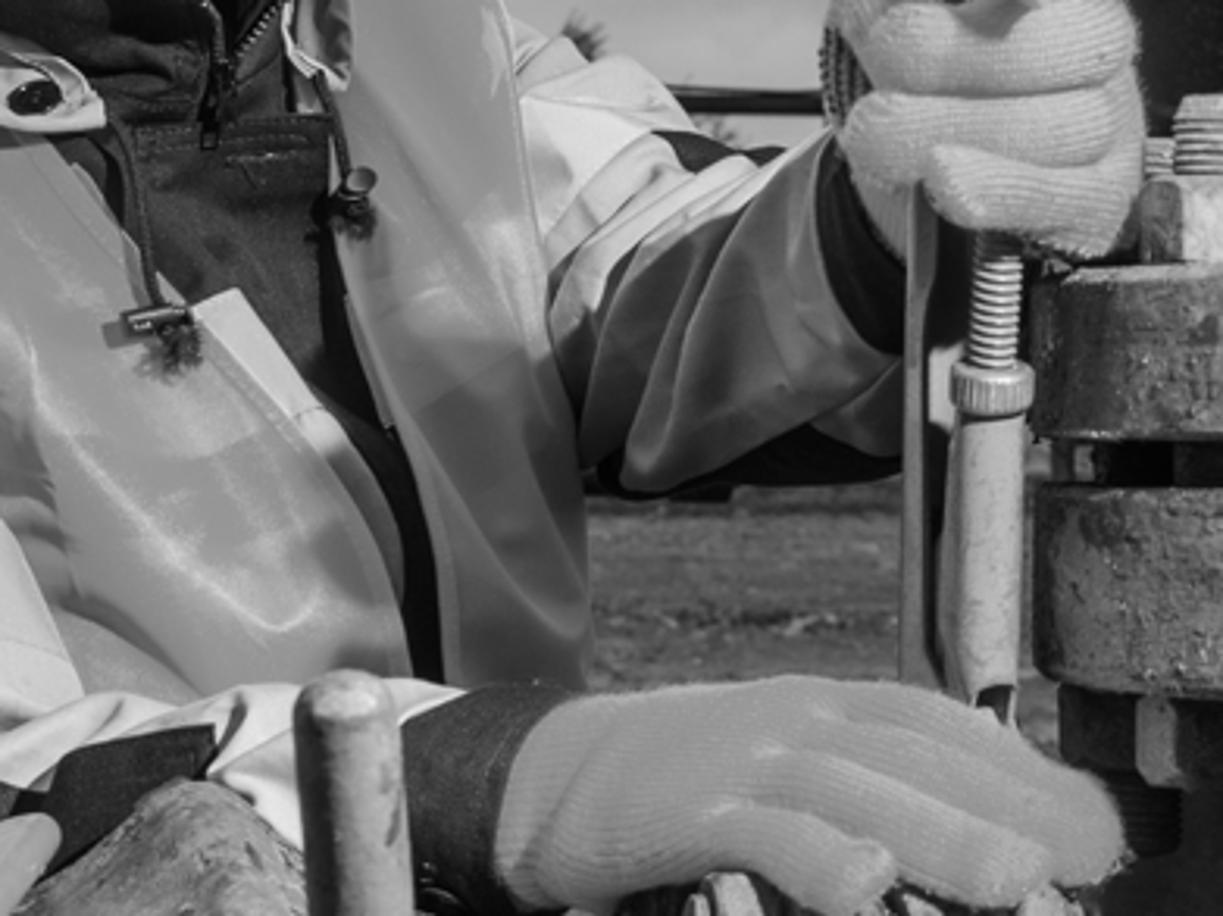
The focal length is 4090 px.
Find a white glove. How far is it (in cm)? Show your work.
Location: (796, 801)
Edges: (508, 795), (1115, 814)
Apparent size = sqrt((1115 - 508)**2 + (814 - 795)**2) = 607 px
Actual size ~ 19.5 cm
Distance = focal length * actual size / apparent size = 4090 * 19.5 / 607 = 131.4 cm
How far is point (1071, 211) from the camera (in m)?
1.366
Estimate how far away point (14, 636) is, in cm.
152.2
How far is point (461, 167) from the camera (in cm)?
180.8
